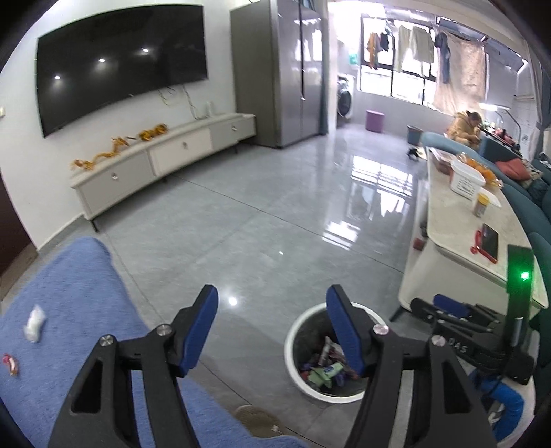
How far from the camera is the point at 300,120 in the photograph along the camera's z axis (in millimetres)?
2109

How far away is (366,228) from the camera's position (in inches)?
42.91

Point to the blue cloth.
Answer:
[69, 296]

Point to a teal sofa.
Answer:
(527, 210)

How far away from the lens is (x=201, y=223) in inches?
45.61

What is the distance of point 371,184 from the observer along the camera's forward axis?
150.1cm

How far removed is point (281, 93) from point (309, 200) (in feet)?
3.881

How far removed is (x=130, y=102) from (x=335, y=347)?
1991 millimetres

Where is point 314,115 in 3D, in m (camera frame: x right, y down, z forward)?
(0.512, -1.436, 2.285)

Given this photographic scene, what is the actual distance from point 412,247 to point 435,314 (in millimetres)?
736

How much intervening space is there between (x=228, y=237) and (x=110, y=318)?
0.839 meters

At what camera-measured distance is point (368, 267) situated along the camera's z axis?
0.879 m

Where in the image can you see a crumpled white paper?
(34, 324)

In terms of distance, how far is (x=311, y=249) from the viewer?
0.981 meters

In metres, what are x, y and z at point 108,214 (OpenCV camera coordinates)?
(-1.298, -0.142, 1.305)

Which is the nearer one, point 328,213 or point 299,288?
point 299,288

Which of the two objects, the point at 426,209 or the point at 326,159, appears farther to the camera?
the point at 326,159

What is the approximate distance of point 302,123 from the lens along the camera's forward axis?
2.156 metres

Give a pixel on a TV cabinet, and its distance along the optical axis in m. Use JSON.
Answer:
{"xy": [165, 155], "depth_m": 1.418}

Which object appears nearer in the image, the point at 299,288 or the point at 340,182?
the point at 299,288

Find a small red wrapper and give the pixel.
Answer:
[10,363]

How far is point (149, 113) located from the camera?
1.352m
